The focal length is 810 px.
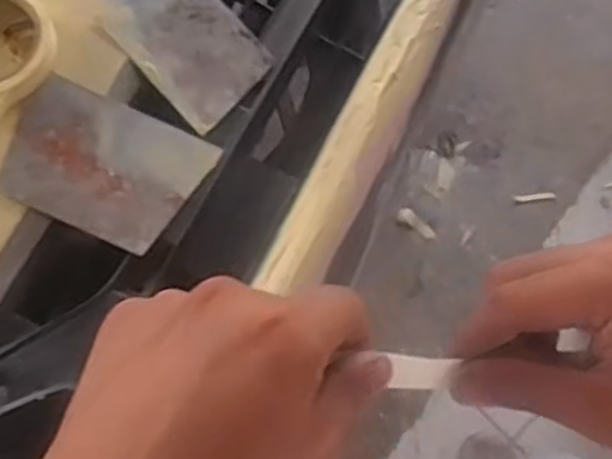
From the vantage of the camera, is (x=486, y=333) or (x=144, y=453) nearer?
(x=144, y=453)

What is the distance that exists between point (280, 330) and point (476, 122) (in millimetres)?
1489

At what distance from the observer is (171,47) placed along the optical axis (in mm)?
635

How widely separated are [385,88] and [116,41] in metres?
0.209

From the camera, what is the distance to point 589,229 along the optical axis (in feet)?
5.345

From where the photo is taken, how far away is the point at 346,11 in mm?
730

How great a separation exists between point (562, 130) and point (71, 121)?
1239 millimetres

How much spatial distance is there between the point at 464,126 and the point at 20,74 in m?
1.216

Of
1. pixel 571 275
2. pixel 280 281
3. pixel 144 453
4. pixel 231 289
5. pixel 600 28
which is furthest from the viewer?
pixel 600 28

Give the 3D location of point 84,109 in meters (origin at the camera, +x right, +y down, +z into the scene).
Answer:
(-0.163, -0.089, 0.603)

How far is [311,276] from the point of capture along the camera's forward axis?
571 millimetres

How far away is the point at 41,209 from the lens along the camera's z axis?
0.579 m

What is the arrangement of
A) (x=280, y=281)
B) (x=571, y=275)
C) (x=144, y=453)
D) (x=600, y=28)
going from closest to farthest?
1. (x=144, y=453)
2. (x=571, y=275)
3. (x=280, y=281)
4. (x=600, y=28)

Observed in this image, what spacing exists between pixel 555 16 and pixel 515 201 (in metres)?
0.526

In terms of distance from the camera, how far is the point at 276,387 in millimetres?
248

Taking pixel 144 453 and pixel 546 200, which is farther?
pixel 546 200

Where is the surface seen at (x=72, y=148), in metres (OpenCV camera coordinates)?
(-0.170, -0.059, 0.595)

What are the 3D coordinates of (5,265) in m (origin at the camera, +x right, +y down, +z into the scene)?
(-0.209, 0.025, 0.574)

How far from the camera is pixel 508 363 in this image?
318 millimetres

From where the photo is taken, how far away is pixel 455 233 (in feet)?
5.217

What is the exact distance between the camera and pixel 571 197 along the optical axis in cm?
161.8

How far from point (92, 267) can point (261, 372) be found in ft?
1.184

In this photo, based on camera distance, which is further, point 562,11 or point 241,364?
point 562,11
